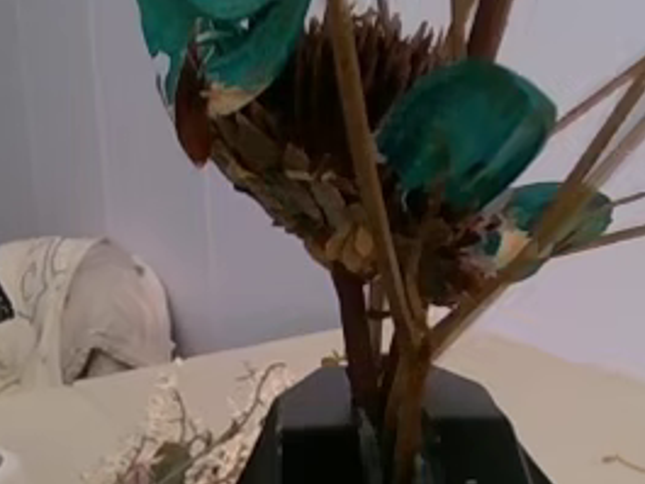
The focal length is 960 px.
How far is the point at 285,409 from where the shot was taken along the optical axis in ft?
0.26

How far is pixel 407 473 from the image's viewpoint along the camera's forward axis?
2.98 inches

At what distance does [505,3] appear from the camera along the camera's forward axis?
8.7cm

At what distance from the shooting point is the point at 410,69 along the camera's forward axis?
0.280 feet

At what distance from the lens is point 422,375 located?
0.263 feet

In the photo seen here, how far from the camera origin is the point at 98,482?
0.47 meters

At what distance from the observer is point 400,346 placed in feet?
0.26

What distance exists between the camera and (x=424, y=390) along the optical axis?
8.1 centimetres

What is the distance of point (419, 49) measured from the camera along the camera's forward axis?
86 millimetres
